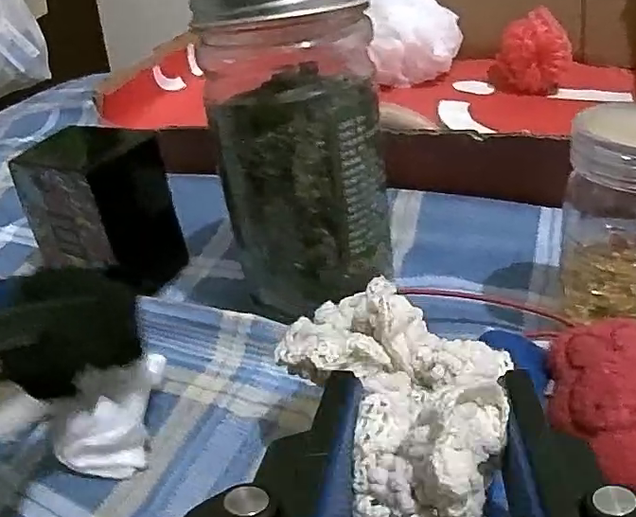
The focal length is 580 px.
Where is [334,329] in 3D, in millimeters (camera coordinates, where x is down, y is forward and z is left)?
(17, 137, -4)

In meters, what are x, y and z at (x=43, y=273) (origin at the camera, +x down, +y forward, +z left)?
(0.005, 0.169, 0.087)

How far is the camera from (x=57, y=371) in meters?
0.147

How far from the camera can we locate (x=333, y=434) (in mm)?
97

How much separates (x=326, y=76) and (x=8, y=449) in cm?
16.7

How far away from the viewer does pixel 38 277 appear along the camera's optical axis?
0.547 ft

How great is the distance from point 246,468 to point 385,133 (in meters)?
0.157

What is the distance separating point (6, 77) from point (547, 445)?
57.57 inches

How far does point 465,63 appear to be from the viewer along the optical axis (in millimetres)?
467

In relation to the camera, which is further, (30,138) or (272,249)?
(30,138)

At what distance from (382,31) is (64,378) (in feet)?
1.129

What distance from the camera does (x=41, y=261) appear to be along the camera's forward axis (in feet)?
0.952

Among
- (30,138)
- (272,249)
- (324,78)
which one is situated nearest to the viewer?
(324,78)

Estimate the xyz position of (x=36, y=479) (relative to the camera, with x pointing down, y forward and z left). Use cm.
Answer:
(7.3, 17.0, 9.7)

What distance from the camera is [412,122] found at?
0.253 metres

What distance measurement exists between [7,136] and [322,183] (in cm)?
46.2

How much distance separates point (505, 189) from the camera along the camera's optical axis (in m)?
0.253

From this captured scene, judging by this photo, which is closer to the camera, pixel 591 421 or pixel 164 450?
pixel 591 421

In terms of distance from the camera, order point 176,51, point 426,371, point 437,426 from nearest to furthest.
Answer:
point 437,426, point 426,371, point 176,51

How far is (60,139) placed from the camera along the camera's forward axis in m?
0.251

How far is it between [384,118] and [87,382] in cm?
16.6

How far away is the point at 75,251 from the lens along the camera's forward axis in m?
0.245
